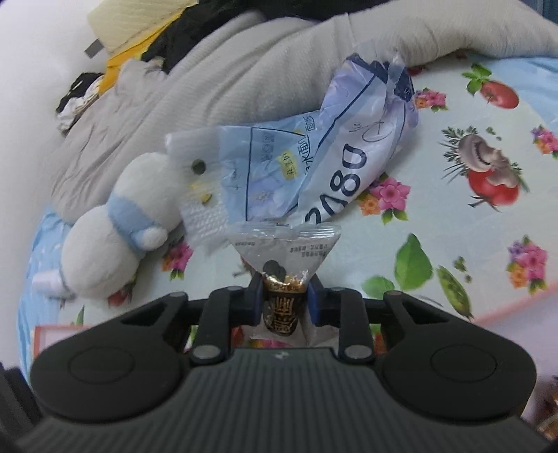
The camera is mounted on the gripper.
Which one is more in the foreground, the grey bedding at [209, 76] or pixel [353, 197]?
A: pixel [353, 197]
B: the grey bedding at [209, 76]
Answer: A
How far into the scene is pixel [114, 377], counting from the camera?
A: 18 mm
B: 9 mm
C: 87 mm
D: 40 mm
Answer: D
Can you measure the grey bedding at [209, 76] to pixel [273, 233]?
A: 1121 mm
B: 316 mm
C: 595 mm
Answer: B
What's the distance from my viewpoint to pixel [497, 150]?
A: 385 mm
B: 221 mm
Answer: B
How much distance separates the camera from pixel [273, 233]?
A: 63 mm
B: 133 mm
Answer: B
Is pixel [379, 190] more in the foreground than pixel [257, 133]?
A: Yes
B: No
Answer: A
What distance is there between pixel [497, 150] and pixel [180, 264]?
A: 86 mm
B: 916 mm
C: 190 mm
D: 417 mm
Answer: D
